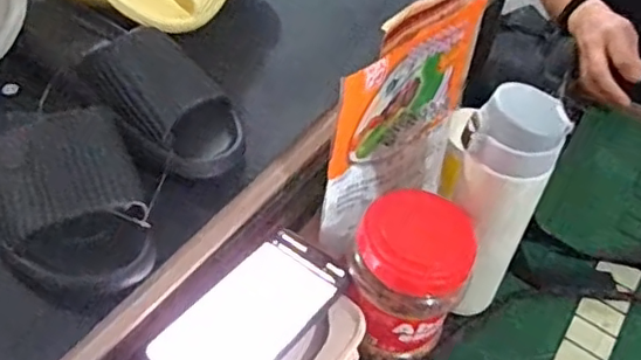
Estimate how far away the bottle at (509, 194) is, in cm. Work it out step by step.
Opposite edges: (555, 97), (454, 313)
Actual size: about 19.3 cm
Size in the image = sqrt((555 - 454)^2 + (313 - 97)^2) = 238 px
Focal length: about 680 px
Distance = focal length * actual size / size in the image = 680 * 19.3 / 238 = 55.1 cm
